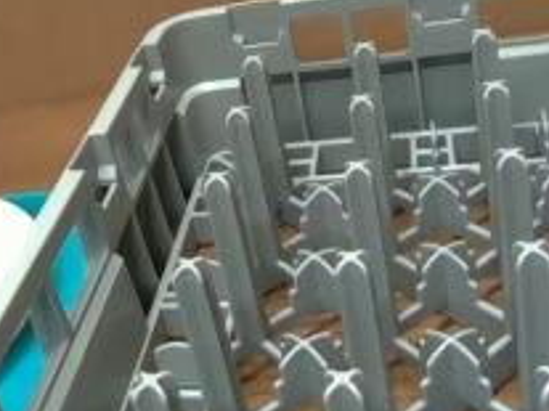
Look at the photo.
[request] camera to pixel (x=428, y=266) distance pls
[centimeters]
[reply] about 36.1 cm
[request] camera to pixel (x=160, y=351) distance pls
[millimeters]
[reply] about 347 mm
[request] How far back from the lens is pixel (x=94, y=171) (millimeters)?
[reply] about 350 mm
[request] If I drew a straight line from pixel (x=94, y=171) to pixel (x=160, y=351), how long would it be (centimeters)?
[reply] about 7.7 cm
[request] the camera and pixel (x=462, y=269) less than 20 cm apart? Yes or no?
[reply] no
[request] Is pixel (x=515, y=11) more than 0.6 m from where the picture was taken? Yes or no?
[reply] no
